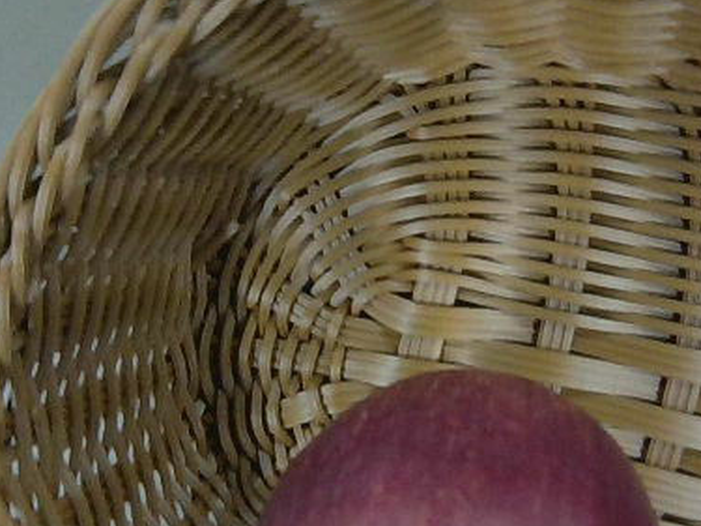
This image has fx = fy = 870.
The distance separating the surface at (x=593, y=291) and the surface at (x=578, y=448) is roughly 0.091 metres.
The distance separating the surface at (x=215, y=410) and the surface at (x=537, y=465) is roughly 0.126 metres.
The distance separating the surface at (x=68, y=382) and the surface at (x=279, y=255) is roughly 0.061 metres.
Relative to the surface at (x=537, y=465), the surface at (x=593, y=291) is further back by 0.090 metres.
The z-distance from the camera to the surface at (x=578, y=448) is 0.135 metres.
